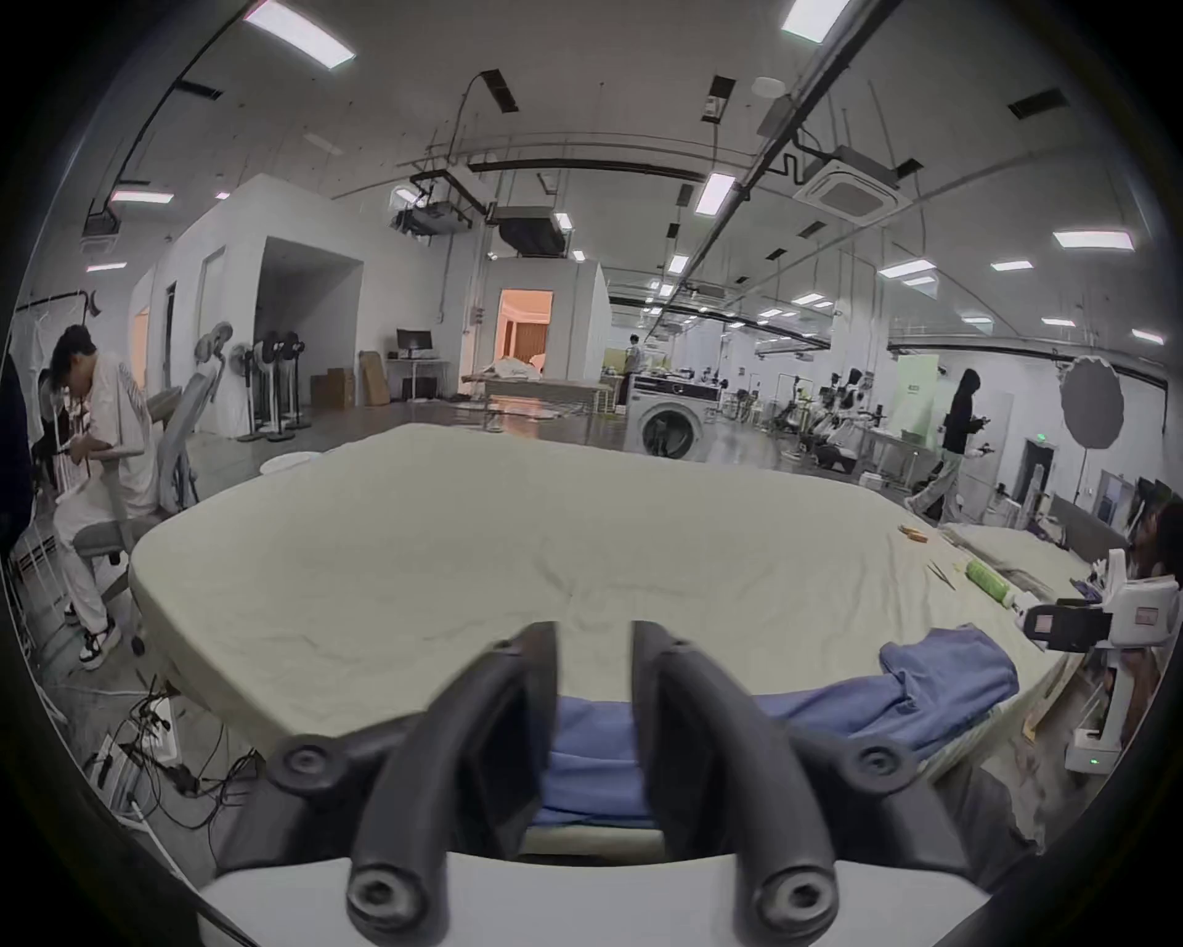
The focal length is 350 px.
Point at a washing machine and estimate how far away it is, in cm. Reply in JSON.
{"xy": [671, 412], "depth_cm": 230.3}
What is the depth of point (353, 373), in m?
4.491
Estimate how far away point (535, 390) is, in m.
2.231
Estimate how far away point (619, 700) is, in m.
0.294
